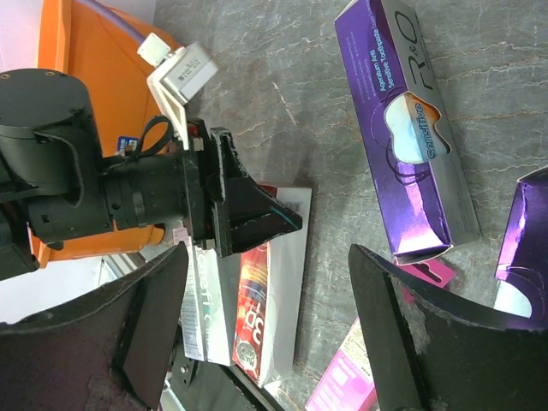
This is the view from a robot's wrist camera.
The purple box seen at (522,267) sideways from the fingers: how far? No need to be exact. 132 mm to the right
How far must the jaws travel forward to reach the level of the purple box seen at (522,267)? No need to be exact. 6 mm
